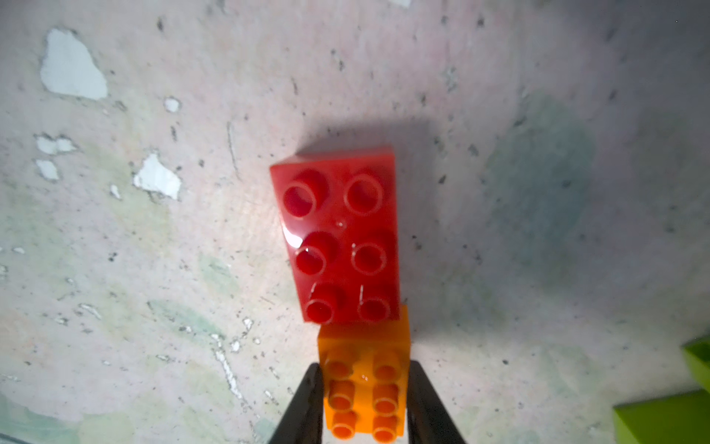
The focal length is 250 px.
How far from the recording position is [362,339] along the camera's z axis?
0.267ft

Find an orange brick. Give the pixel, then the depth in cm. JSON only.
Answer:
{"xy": [364, 388], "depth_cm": 8.9}

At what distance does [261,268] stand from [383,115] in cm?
6.9

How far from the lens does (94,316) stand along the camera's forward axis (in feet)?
0.385

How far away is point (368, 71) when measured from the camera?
0.071m

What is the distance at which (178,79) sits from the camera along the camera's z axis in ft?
0.249

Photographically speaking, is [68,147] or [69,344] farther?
[69,344]

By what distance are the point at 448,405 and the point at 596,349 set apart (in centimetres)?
6.5

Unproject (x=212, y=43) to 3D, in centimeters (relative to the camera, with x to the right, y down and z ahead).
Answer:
(-4.2, -5.0, 7.2)

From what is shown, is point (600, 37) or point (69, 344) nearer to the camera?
point (600, 37)

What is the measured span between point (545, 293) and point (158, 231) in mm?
148

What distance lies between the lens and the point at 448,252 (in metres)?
0.089

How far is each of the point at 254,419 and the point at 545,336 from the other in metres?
0.148

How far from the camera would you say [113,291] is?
0.361ft

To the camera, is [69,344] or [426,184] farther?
[69,344]

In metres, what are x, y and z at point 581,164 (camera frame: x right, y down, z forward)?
(0.067, -0.018, 0.074)

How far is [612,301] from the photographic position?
9.0 centimetres

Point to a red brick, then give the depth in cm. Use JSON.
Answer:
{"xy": [339, 238], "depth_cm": 6.8}

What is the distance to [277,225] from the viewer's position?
91 millimetres
